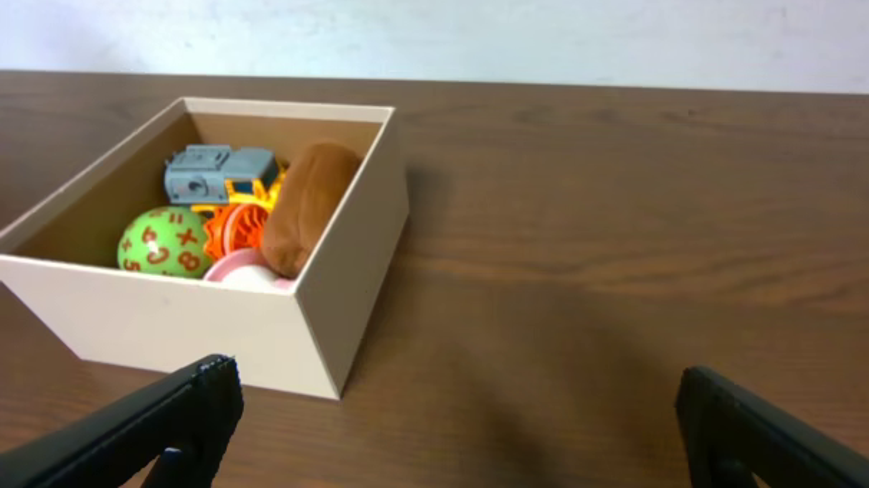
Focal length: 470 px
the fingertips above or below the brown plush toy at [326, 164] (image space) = Below.
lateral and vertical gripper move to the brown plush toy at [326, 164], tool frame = 0.09 m to the left; 0.02 m down.
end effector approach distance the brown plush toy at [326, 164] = 0.24 m.
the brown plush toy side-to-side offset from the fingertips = 0.09 m to the left.
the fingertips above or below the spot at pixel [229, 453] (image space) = Above.
